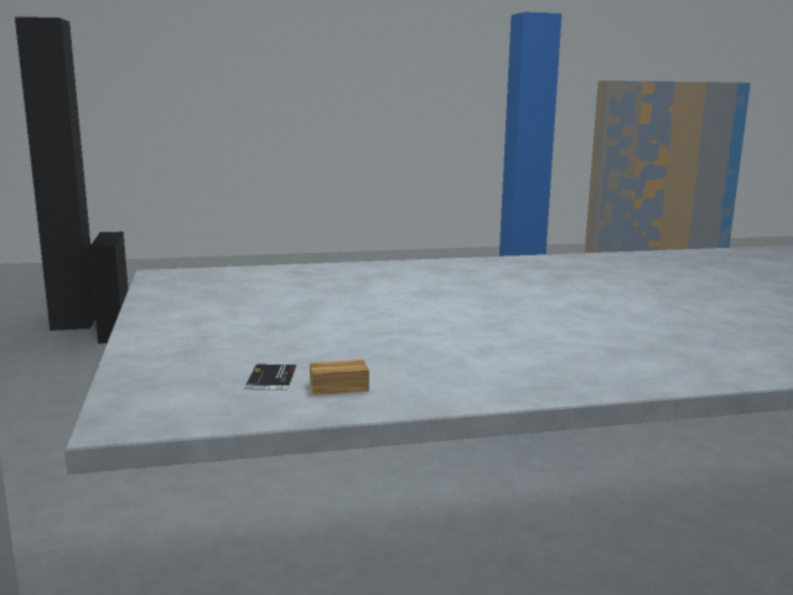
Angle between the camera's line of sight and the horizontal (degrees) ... 16 deg
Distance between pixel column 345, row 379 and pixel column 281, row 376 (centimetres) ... 10 cm
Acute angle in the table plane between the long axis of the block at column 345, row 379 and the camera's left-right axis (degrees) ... 12 deg
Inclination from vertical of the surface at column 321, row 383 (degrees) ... 0 deg
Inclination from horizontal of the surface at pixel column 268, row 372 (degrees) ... 0 deg
